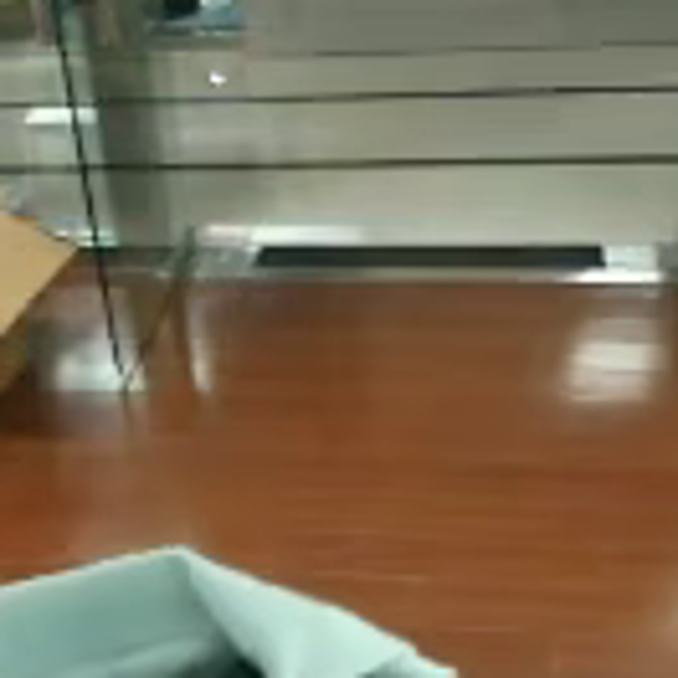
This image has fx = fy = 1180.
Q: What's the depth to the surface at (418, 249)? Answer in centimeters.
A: It's about 152.8 centimeters away.
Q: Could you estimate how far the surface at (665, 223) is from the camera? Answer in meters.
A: 1.463 meters.
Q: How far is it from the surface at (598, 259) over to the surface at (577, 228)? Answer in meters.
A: 0.046 meters
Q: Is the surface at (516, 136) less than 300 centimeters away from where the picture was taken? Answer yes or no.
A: yes
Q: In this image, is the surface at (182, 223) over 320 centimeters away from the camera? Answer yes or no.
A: no
